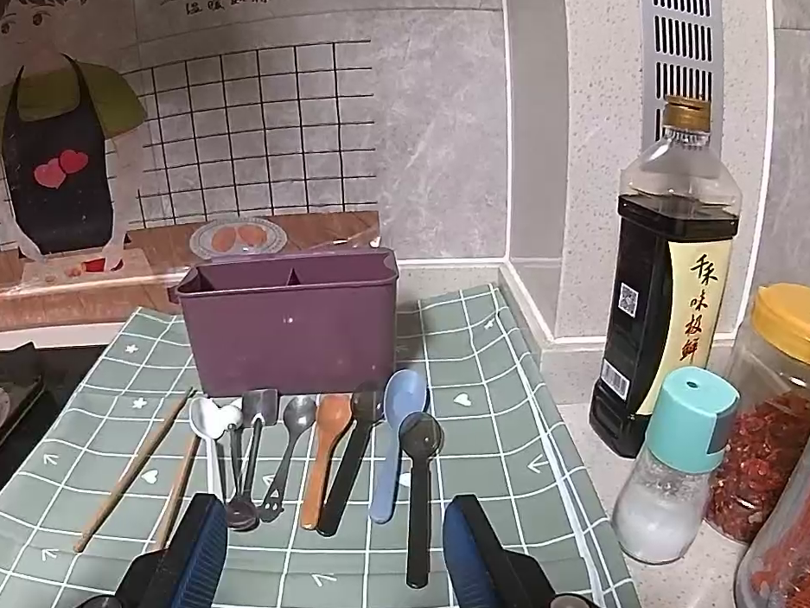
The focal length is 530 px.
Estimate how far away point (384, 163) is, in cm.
54.7
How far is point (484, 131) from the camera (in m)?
0.517
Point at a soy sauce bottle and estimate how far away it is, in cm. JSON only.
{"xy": [680, 201], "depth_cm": 27.5}
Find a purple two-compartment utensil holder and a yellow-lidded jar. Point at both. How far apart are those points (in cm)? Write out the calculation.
Purple two-compartment utensil holder: at (286, 322), depth ≈ 44.4 cm
Yellow-lidded jar: at (786, 345), depth ≈ 22.0 cm
Difference in the image plane ≈ 29.6 cm
Depth difference = 44.4 - 22.0 = 22.4 cm
Straight-line distance = √(difference in the image plane² + depth difference²) = √(29.6² + 22.4²) = 37.1 cm
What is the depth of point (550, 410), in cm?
38.7
